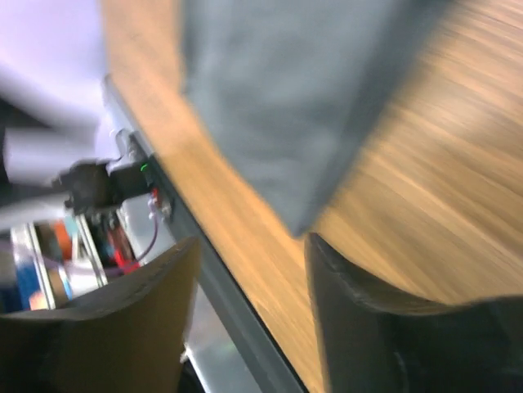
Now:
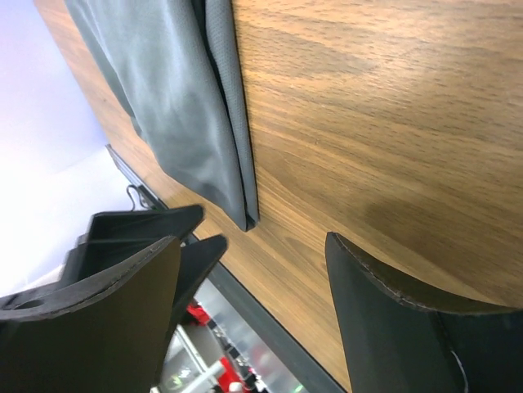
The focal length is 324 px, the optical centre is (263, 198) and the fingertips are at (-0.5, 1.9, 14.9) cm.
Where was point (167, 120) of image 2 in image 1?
[259, 107]
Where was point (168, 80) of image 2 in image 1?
[292, 76]
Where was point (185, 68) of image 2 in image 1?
[330, 77]
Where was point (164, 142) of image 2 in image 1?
[238, 123]
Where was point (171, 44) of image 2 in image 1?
[325, 47]
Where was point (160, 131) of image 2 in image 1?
[240, 111]
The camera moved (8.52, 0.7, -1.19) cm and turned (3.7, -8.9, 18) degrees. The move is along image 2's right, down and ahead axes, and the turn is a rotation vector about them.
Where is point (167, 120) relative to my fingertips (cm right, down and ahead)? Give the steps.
Same point in image 1: (259, 107)
Lens distortion: small
Without the rotation = (259, 107) rotated by (-3.7, 8.9, -18) degrees = (284, 126)
Disparity in x = 284 - 167 = 117 px
Pixels from centre = 284 - 263 = 21 px
Depth = (focal length * move right - pixels from centre * move ahead) / disparity = (324 * 8.52 - 21 * (-1.19)) / 117 = (2760.48 - (-24.99)) / 117 = 2785.47 / 117 = 23.8 cm
Right of the camera = (x - centre x) * depth / focal length = (167 - 263) * 23.8 / 324 = -7.1 cm
Down from the camera = (y - centre y) * depth / focal length = (120 - 198) * 23.8 / 324 = -5.7 cm
From the fingertips = (right, down, depth) - fingertips = (-7.1, -5.7, 23.8) - (-0.5, 1.9, 14.9) = (-6.6, -7.6, 8.9) cm
Between the fingers? no
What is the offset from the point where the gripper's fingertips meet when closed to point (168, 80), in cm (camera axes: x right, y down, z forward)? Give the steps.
Same point in image 1: (292, 76)
Lens distortion: small
Without the rotation = (292, 76) rotated by (-3.7, 8.9, -18) degrees = (306, 86)
Disparity in x = 306 - 168 = 138 px
Pixels from centre = 306 - 263 = 43 px
Depth = (focal length * move right - pixels from centre * move ahead) / disparity = (324 * 8.52 - 43 * (-1.19)) / 138 = (2760.48 - (-51.17)) / 138 = 2811.65 / 138 = 20.4 cm
Right of the camera = (x - centre x) * depth / focal length = (168 - 263) * 20.4 / 324 = -6.0 cm
Down from the camera = (y - centre y) * depth / focal length = (80 - 198) * 20.4 / 324 = -7.4 cm
From the fingertips = (right, down, depth) - fingertips = (-6.0, -7.4, 20.4) - (-0.5, 1.9, 14.9) = (-5.5, -9.3, 5.5) cm
Between the fingers? no
